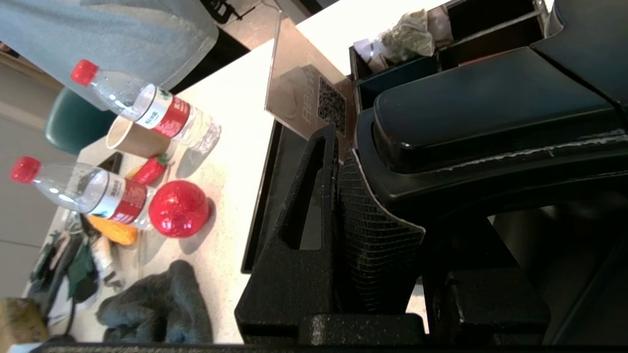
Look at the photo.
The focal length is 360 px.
how wide the red ball @ (179, 209) is (cm)? A rough figure will do. Leave out the unit. 8
What's the distance from my viewpoint to the red ball @ (179, 209) (cm)? A rough figure will do. Leave out the unit. 48
Find the depth of the grey cloth @ (105, 8). I need it in cm. A rough figure will do. Leave out the unit. 79
